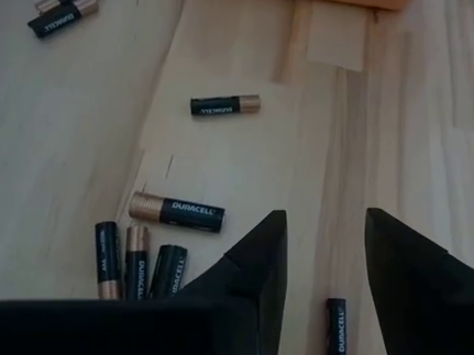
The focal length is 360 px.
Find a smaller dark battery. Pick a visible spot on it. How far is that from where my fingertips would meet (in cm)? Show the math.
Where the fingertips would meet: at (317, 223), depth ≈ 10.9 cm
Smaller dark battery: at (166, 281), depth ≈ 17.2 cm
Ahead = object depth - fingertip depth = 17.2 - 10.9 = 6.3 cm
Right of the fingertips ≈ -6.7 cm
Down from the fingertips ≈ 3.9 cm
Total distance = √(ahead² + right² + down²) = √(6.3² + (-6.7)² + 3.9²) = 10.0 cm
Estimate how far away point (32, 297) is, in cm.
16.9
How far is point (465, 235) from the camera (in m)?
0.223
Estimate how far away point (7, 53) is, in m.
0.216
